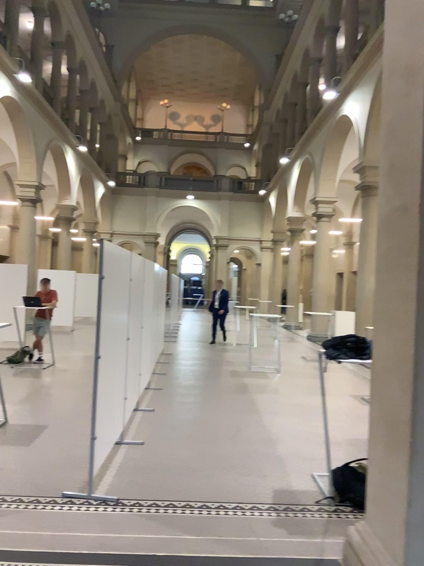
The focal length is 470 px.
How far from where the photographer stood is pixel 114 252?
12.9 ft

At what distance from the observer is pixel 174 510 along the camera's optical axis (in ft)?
10.9

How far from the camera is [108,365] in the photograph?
4008 mm

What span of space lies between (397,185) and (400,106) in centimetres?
44

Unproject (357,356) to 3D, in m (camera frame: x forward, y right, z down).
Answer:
(3.58, 1.11, 0.60)

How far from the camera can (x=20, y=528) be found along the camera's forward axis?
9.90 ft

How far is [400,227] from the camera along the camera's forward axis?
2.46m

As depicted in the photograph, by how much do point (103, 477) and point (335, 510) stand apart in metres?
1.83

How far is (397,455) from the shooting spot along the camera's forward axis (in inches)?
92.5

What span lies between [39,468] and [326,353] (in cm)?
257

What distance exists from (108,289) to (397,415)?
2.36 metres

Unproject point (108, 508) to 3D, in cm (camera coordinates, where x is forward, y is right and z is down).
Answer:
(333, -73, 164)

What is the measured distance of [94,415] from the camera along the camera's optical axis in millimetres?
3625

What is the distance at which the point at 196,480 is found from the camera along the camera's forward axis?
386cm

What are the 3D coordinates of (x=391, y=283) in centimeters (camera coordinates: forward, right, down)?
(252, 96, 3)

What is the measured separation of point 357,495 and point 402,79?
2.86 meters

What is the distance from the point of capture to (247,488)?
12.2 feet
